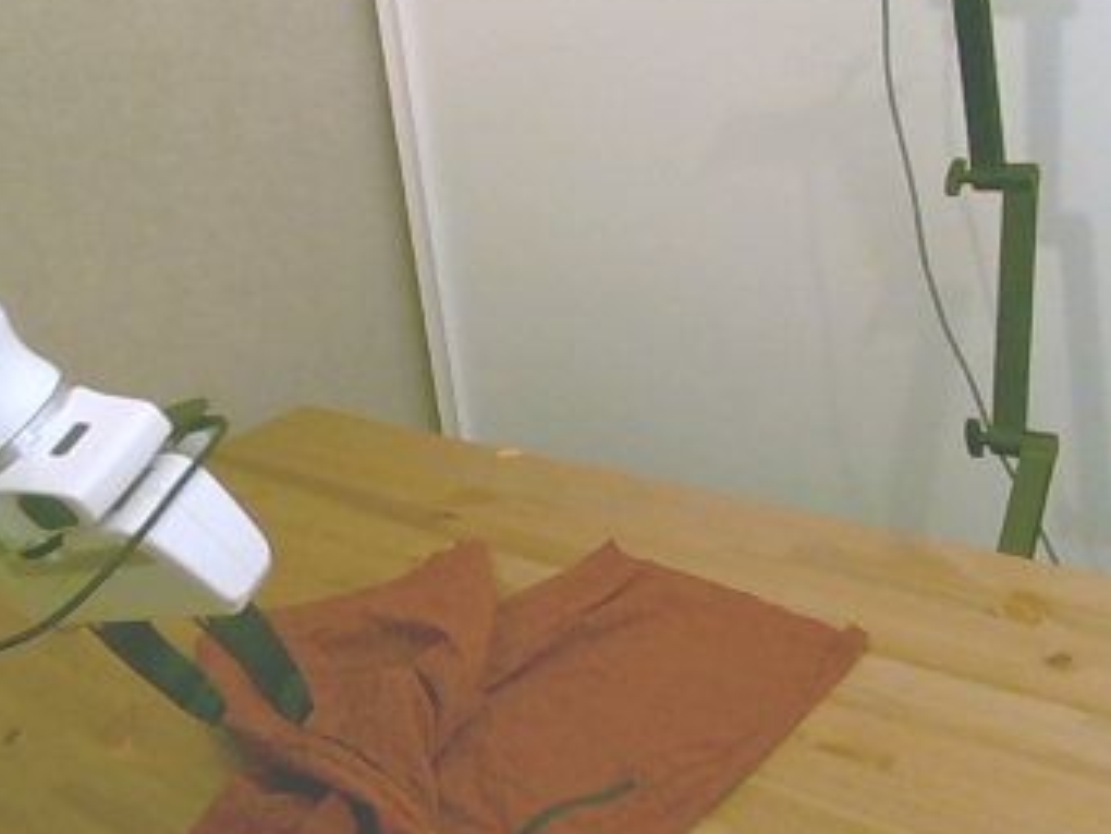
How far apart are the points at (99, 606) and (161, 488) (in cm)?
11.7
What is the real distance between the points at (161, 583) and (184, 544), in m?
0.044
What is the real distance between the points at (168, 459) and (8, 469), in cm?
7.2
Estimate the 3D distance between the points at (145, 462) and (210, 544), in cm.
4.8
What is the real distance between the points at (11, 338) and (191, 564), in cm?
13.7
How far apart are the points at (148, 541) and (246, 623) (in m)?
0.095
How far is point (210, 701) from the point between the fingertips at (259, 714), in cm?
3.6
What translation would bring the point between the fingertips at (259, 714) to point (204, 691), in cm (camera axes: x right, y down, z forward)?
-3.4, -0.7, 1.6
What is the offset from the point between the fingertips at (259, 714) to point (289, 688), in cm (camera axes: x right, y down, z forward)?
2.2, -2.7, -3.8
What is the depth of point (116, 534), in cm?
58.1
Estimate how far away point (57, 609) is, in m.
0.694
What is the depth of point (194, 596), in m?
0.603
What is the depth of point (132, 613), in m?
0.650
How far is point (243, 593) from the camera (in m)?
0.594
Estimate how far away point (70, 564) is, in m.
0.654
